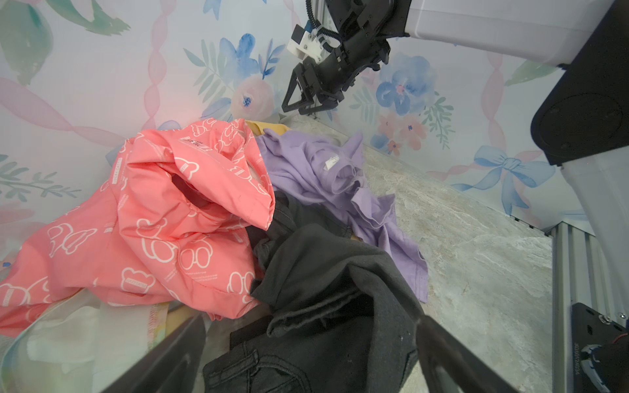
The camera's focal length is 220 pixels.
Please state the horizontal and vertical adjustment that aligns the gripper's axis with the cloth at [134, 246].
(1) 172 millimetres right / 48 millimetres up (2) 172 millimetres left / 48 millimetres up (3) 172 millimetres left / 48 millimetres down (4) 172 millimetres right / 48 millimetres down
3
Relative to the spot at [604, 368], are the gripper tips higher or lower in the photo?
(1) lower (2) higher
2
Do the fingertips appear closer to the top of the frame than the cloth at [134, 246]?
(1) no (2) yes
1
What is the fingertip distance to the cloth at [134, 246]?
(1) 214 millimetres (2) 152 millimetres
1
